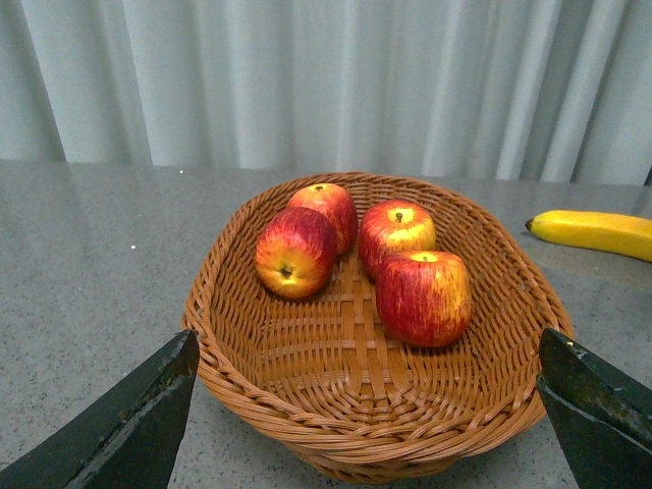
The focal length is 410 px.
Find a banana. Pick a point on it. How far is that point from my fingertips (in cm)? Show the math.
Where the fingertips would meet: at (361, 336), depth ~ 10.2 cm
Banana: at (616, 233), depth ~ 43.2 cm
Ahead = object depth - fingertip depth = 43.2 - 10.2 = 33.0 cm
Right of the fingertips ~ 30.4 cm
Down from the fingertips ~ -3.9 cm
Straight-line distance = sqrt(ahead**2 + right**2 + down**2) = sqrt(33.0**2 + 30.4**2 + (-3.9)**2) = 45.0 cm
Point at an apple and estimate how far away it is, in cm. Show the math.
Location: (424, 305)
Edges: (376, 298), (471, 298)
Apparent size = 471 - 376 = 95 px
Actual size ~ 6.3 cm
Depth = focal length * actual size / apparent size = 410 * 6.3 / 95 = 27.2 cm
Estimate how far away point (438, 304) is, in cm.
26.0
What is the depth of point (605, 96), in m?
0.599
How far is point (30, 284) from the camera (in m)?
0.376
